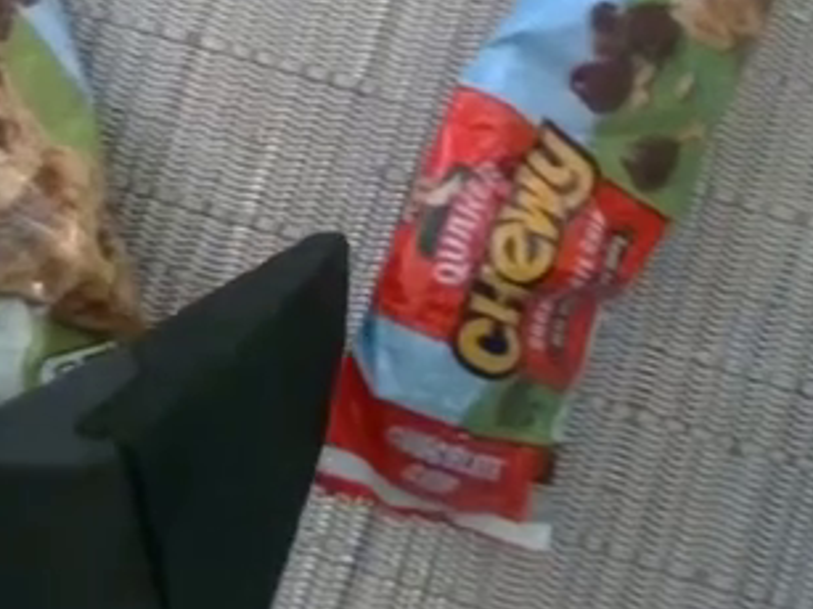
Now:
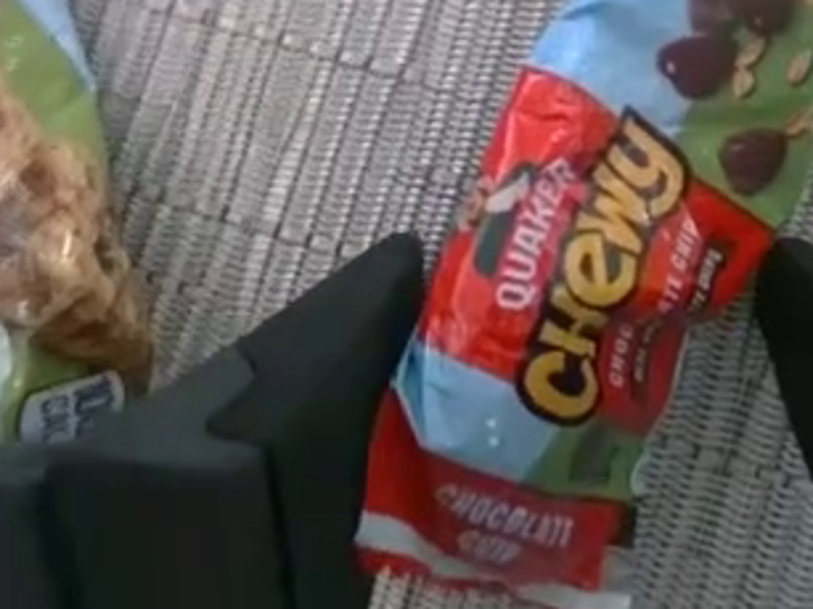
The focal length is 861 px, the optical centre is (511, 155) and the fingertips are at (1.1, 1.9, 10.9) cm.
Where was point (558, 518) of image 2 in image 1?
[488, 457]
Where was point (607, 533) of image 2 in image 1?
[532, 472]
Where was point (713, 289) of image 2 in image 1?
[619, 269]
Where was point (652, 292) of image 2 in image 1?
[565, 271]
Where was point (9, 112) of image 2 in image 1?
[23, 122]
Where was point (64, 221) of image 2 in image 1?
[70, 214]
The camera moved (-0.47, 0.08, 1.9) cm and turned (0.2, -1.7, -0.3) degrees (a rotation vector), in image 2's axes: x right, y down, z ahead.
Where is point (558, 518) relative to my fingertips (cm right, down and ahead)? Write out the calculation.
In image 1: (488, 457)
Lens distortion: small
Corrected for the turn = (488, 457) rotated by (-0.2, 1.7, 0.3) degrees = (512, 460)
Disparity in y = 460 − 518 = -58 px
Pixels from centre = 460 − 155 = 305 px
Depth = (focal length × move down − pixels from centre × move ahead) / disparity = (861 × 0.08 − 305 × 1.9) / (-58) = (68.88 − 579.5) / (-58) = -510.62 / (-58) = 8.8 cm
Right of the camera = (x − centre x) × depth / focal length = (558 − 511) × 8.8 / 861 = 0.5 cm
Down from the camera = (y − centre y) × depth / focal length = (518 − 155) × 8.8 / 861 = 3.7 cm
Offset = (right, down, depth) − fingertips = (0.5, 3.7, 8.8) − (1.1, 1.9, 10.9) = (-0.6, 1.8, -2.1) cm
Would the fingertips close on that exact spot? maybe
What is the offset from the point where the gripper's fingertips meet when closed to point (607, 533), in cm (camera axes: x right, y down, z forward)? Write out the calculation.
In image 1: (532, 472)
Lens distortion: small
Corrected for the turn = (532, 472) rotated by (-0.2, 1.7, 0.3) degrees = (556, 476)
Disparity in y = 476 − 533 = -57 px
Pixels from centre = 476 − 155 = 321 px
Depth = (focal length × move down − pixels from centre × move ahead) / disparity = (861 × 0.08 − 321 × 1.9) / (-57) = (68.88 − 609.9) / (-57) = -541.02 / (-57) = 9.5 cm
Right of the camera = (x − centre x) × depth / focal length = (607 − 511) × 9.5 / 861 = 1.1 cm
Down from the camera = (y − centre y) × depth / focal length = (533 − 155) × 9.5 / 861 = 4.2 cm
Offset = (right, down, depth) − fingertips = (1.1, 4.2, 9.5) − (1.1, 1.9, 10.9) = (0.0, 2.3, -1.4) cm
Would the fingertips close on that exact spot? maybe
